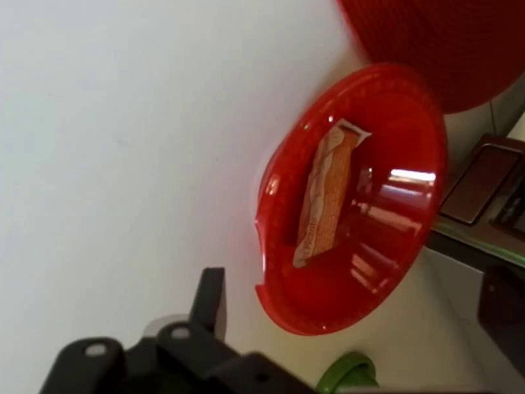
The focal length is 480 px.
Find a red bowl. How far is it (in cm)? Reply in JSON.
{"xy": [318, 296], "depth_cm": 28.6}
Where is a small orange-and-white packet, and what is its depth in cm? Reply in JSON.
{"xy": [328, 183], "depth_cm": 27.4}
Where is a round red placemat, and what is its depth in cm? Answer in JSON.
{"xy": [468, 33], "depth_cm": 32.3}
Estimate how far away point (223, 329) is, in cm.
14.5
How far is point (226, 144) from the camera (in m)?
0.232
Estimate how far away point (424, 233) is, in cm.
29.7
